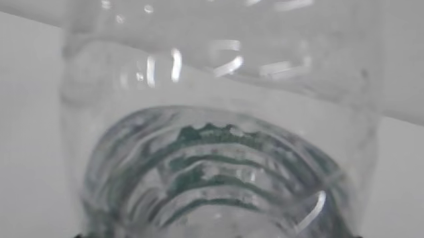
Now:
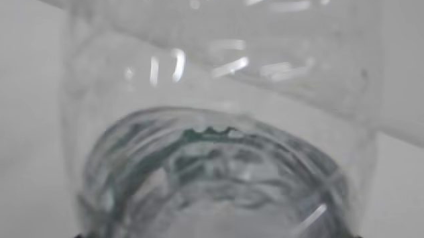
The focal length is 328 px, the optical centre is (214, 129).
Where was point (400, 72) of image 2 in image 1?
[370, 46]
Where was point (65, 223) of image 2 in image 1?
[37, 231]
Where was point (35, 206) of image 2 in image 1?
[4, 216]
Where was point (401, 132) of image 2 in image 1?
[377, 106]
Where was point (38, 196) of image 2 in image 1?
[6, 206]
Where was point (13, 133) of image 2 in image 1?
out of view
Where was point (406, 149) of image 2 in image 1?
[383, 122]
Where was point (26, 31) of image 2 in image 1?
out of view
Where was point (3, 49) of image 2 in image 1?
out of view
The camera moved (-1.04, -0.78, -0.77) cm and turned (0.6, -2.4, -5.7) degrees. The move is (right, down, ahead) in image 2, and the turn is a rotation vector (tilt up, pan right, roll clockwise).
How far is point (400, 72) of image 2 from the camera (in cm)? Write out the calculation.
Same point in image 1: (370, 46)
Lens distortion: small
With the camera's turn undone = (370, 46) rotated by (-0.6, 2.4, 5.7) degrees = (394, 65)
Shift in y = 65 − 72 = -7 px, too small to triangulate
Depth ≈ 39.3 cm
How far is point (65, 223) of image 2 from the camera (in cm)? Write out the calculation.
Same point in image 1: (37, 231)
Lens distortion: small
With the camera's turn undone = (37, 231) rotated by (-0.6, 2.4, 5.7) degrees = (45, 215)
Shift in x = 45 − 65 = -20 px
Pixels from centre = 45 − 214 = -169 px
Depth = (focal length × move right − pixels from centre × move ahead) / shift = (328 × (-1.04) − (-169) × (-0.77)) / (-20) = (-341.12 − 130.13) / (-20) = -471.25 / (-20) = 23.6 cm
